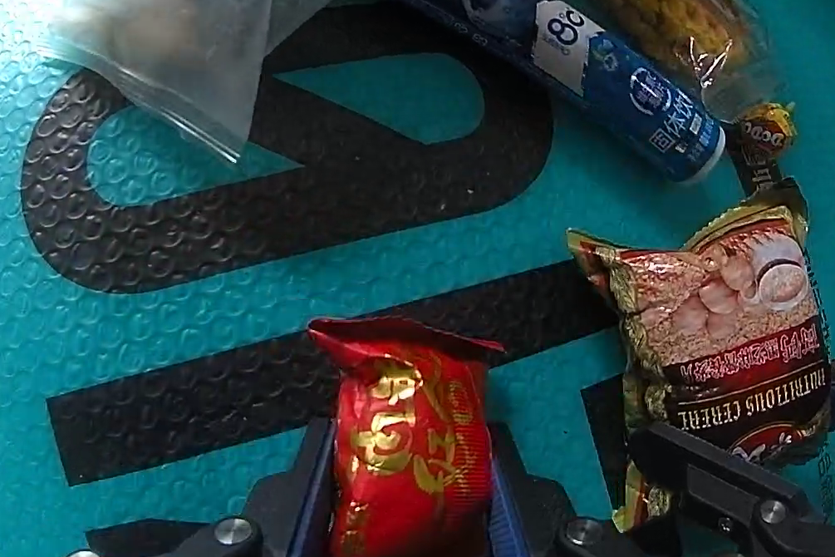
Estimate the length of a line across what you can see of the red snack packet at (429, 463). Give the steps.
Real size ≈ 3.2 cm
Edge pixels: (333, 465), (490, 463)
Size in pixels = √((490 − 333)² + (465 − 463)²) = 157 px
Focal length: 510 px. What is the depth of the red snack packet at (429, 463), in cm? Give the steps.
Distance from the camera = focal length × real size / size in pixels = 510 × 3.2 / 157 = 10.4 cm
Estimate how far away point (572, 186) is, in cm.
15.7
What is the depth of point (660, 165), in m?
0.154
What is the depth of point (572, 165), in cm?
15.8
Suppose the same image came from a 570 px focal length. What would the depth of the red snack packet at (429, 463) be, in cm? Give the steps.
Distance from the camera = focal length × real size / size in pixels = 570 × 3.2 / 157 = 11.6 cm
